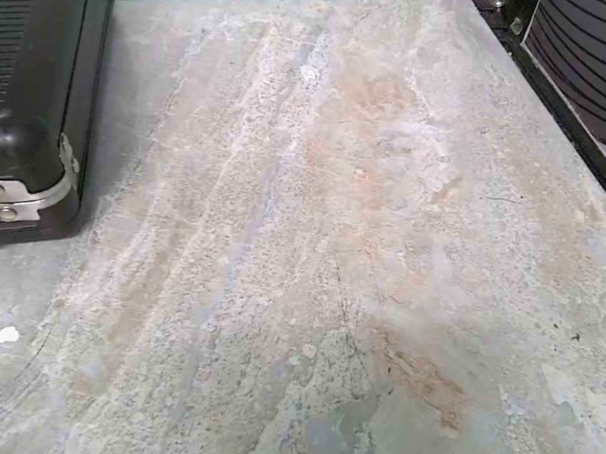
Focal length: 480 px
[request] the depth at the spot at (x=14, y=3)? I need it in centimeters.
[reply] 24.0 centimeters.
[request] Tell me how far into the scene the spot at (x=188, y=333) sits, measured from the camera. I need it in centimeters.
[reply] 21.3 centimeters.
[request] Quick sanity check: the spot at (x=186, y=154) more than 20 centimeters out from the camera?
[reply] Yes.
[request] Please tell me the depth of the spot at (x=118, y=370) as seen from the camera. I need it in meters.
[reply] 0.202 meters.
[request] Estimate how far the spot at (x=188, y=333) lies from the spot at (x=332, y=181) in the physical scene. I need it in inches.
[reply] 4.4 inches.
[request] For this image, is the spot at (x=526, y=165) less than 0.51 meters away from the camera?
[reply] Yes.
